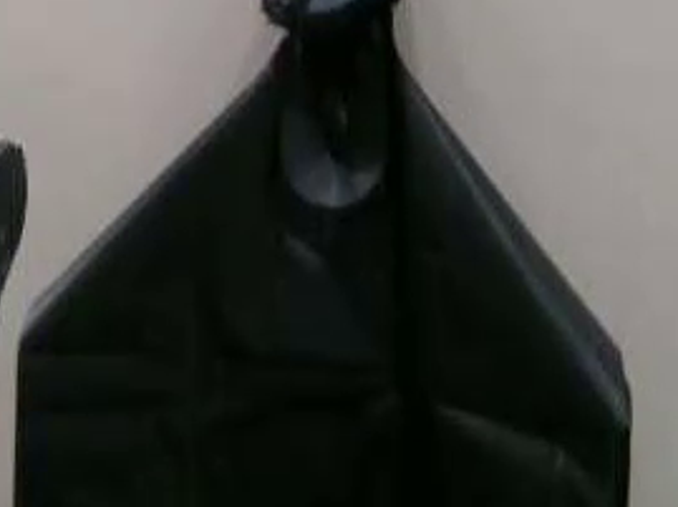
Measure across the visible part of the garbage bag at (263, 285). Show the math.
Actual size ≈ 24.2 cm
Edges: (59, 283), (573, 290)
Size in the image = sqrt((573 - 59)^2 + (290 - 283)^2) = 514 px
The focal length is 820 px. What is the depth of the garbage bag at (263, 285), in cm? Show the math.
Distance from the camera = focal length * actual size / size in the image = 820 * 24.2 / 514 = 38.6 cm
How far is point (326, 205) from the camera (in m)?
0.401
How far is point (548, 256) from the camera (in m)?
0.376
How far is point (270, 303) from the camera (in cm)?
40.9
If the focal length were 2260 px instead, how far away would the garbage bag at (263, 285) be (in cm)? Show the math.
Distance from the camera = focal length * actual size / size in the image = 2260 * 24.2 / 514 = 106.4 cm
